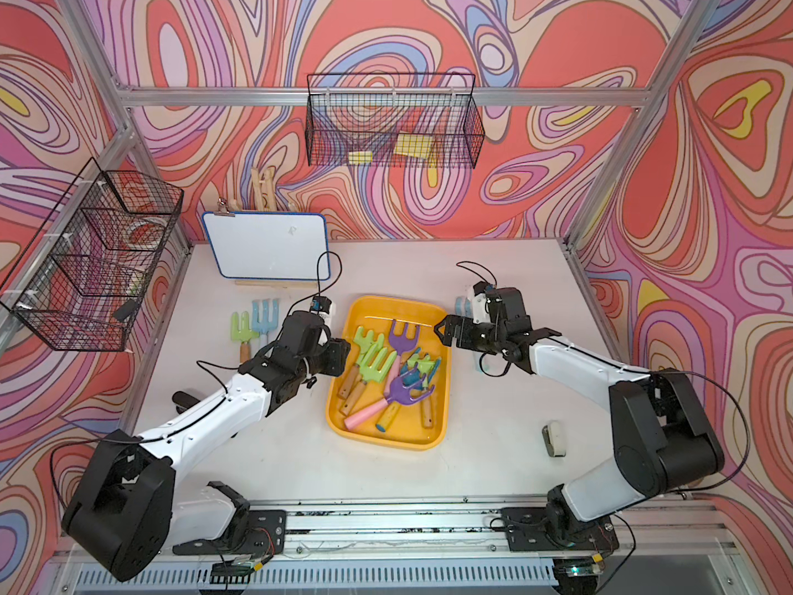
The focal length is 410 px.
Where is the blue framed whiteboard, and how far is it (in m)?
(289, 238), 0.985 m
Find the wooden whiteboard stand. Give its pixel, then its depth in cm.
(238, 282), 109.6 cm
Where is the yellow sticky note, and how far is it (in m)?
(413, 145), 0.912 m
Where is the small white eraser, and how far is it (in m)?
(554, 436), 0.827 m
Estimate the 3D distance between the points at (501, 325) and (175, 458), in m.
0.55
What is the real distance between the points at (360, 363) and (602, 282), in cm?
72.0
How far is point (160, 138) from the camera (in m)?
1.00
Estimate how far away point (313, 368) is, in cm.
70.9
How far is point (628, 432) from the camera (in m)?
0.47
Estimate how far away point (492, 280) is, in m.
0.85
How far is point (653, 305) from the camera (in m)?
0.93
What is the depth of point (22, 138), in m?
0.67
